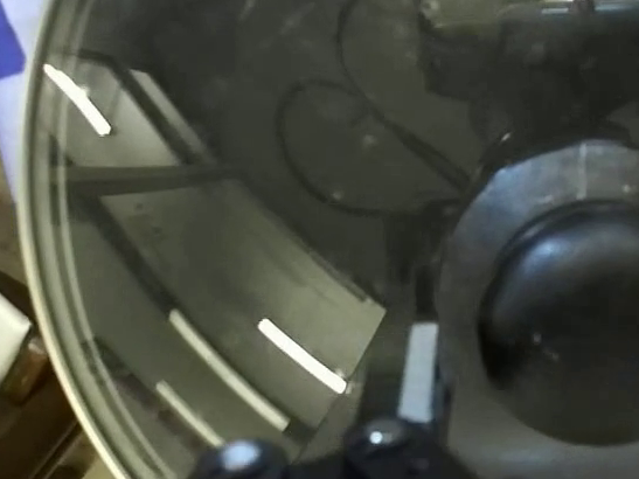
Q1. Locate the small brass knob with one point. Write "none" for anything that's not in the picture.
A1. none

